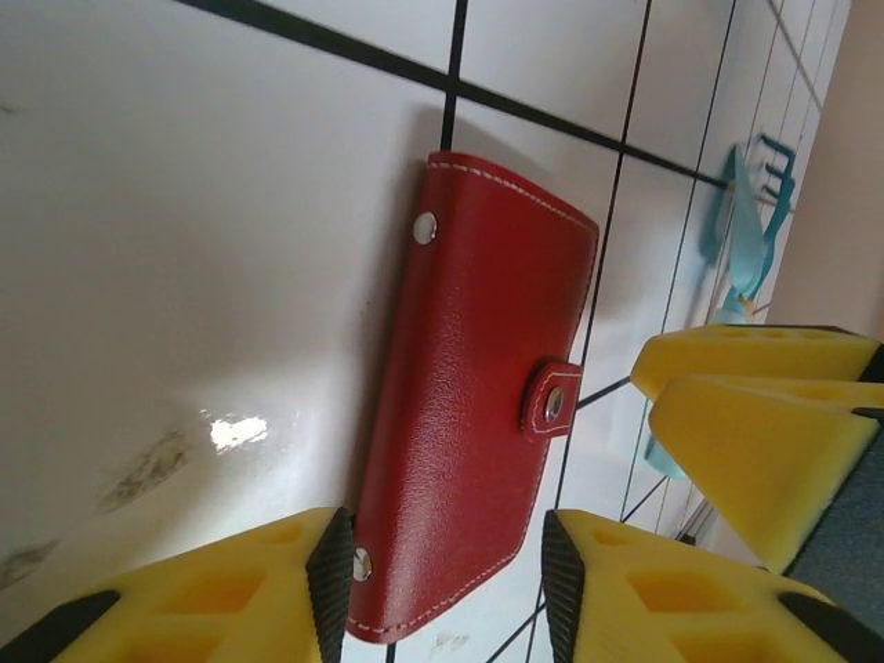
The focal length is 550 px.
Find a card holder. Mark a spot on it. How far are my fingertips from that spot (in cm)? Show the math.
Where the fingertips would meet: at (447, 533), depth ≈ 9.4 cm
Card holder: at (477, 401), depth ≈ 12.4 cm
Ahead = object depth - fingertip depth = 12.4 - 9.4 = 3.0 cm
Right of the fingertips ≈ 0.7 cm
Down from the fingertips ≈ -1.9 cm
Distance = √(ahead² + right² + down²) = √(3.0² + 0.7² + (-1.9)²) = 3.6 cm
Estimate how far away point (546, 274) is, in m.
0.137
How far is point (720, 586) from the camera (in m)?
0.065
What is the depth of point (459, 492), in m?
0.128
